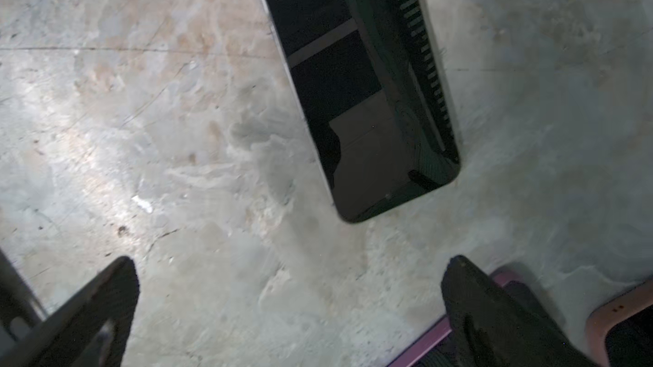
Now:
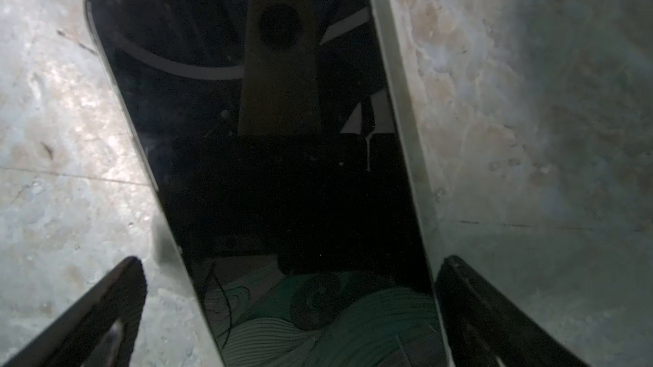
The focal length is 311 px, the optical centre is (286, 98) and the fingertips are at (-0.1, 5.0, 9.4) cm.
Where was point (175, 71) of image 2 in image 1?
out of view
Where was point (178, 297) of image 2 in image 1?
[283, 140]
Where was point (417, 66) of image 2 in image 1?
out of view
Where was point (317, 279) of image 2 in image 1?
[379, 105]
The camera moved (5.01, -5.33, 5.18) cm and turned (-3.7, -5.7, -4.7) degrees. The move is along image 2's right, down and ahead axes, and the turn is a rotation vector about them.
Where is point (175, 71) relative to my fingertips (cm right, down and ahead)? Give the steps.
Same point in image 1: out of view, so can't triangulate
Depth by eye ≈ 8.1 cm
Right of the camera = (x − centre x) × depth ÷ focal length = (175 − 286) × 8.1 ÷ 311 = -2.9 cm
Down from the camera = (y − centre y) × depth ÷ focal length = (71 − 98) × 8.1 ÷ 311 = -0.7 cm
Offset = (right, down, depth) − fingertips = (-2.9, -0.7, 8.1) − (-0.1, 5.0, 9.4) = (-2.8, -5.7, -1.3) cm
If I closed now, would that point be between the fingertips? no
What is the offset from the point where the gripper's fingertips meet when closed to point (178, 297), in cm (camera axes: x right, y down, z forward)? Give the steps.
Same point in image 1: (283, 140)
Lens distortion: small
Corrected for the turn = (283, 140) rotated by (3.7, 5.7, 4.7) degrees = (311, 121)
Shift in y = 121 − 297 = -176 px
Pixels from centre = 121 − 98 = 23 px
Depth = (focal length × move down − pixels from centre × move ahead) ÷ shift = (311 × (-5.33) − 23 × 5.18) ÷ (-176) = (-1657.63 − 119.14) ÷ (-176) = -1776.77 ÷ (-176) = 10.1 cm
Right of the camera ≈ -3.6 cm
Down from the camera ≈ 6.1 cm
Offset = (right, down, depth) − fingertips = (-3.6, 6.1, 10.1) − (-0.1, 5.0, 9.4) = (-3.5, 1.1, 0.7) cm
If I closed now, would that point be between the fingertips? maybe
